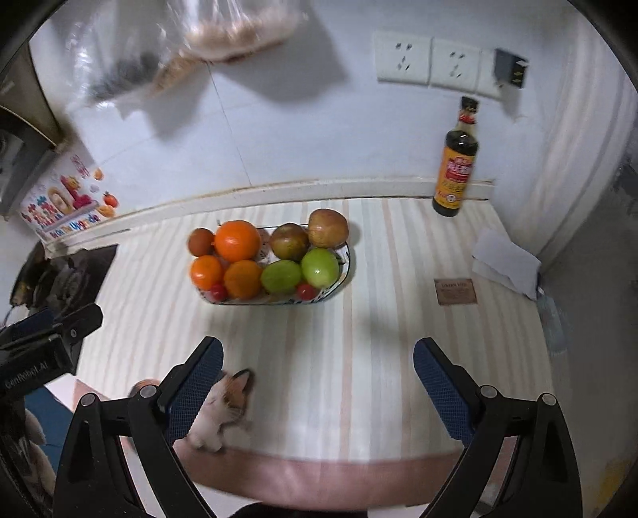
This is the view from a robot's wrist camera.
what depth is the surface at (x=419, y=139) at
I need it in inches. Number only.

14.8

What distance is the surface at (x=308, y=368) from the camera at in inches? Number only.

12.7

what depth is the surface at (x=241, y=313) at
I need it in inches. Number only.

15.1

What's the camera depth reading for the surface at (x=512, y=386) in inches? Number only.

9.9

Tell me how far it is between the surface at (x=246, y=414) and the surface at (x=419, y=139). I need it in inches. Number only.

21.0

